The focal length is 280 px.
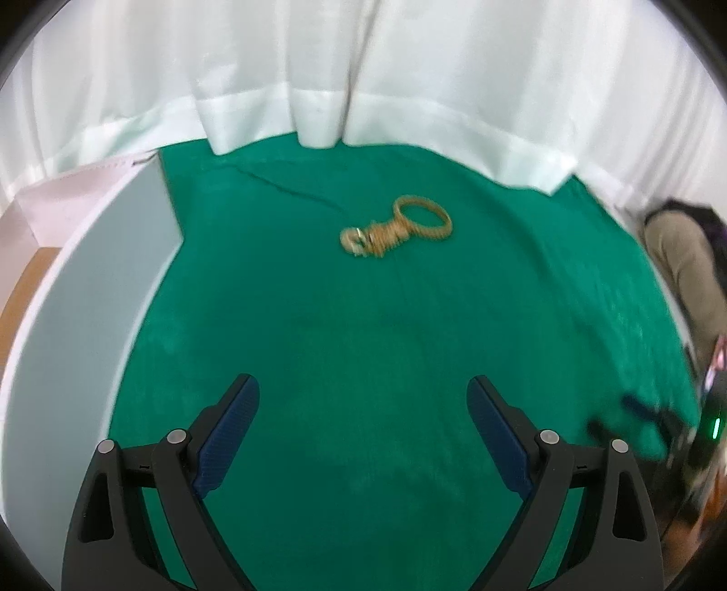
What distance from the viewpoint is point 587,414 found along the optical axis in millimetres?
162

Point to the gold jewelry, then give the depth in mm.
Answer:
(396,226), 256 mm

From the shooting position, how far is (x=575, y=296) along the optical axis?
0.24 meters

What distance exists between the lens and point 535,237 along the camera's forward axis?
27.0 cm

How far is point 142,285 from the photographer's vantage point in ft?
0.56

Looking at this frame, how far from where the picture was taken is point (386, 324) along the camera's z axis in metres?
0.20

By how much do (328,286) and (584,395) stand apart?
23.7 cm

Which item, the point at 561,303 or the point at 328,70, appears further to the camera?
the point at 328,70

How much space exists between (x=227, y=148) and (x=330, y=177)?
0.17 metres

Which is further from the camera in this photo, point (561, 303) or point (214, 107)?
point (214, 107)

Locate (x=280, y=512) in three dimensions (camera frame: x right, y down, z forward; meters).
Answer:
(-0.043, 0.113, 0.113)

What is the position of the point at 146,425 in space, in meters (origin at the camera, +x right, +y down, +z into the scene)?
(-0.132, 0.077, 0.123)

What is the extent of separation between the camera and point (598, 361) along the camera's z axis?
0.636 feet

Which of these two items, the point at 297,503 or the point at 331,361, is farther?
the point at 331,361

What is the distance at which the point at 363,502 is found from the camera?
4.87 inches

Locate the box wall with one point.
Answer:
(91, 296)

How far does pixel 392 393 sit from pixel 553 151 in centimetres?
47.7

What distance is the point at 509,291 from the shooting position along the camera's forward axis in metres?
0.23

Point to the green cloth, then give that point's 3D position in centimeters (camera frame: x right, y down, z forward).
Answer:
(364, 328), at (0.2, 1.9, 19.4)

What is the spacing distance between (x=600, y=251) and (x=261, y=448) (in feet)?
1.66
